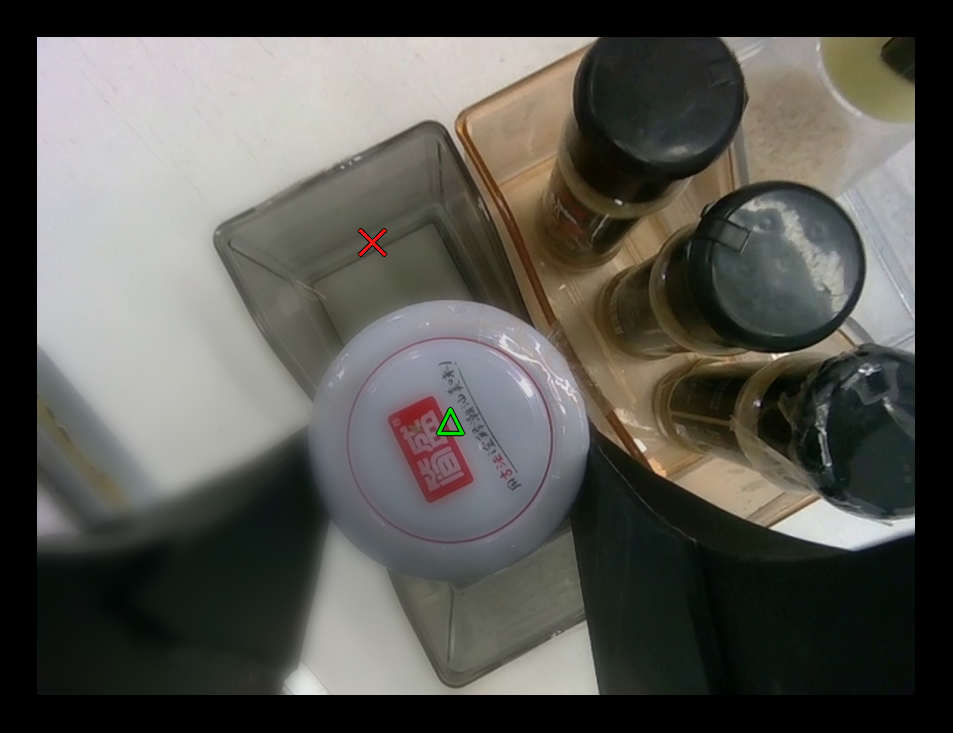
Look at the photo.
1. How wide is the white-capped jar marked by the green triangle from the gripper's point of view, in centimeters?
6.1
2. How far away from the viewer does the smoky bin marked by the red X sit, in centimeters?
22.6
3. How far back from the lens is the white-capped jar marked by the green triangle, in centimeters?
11.5
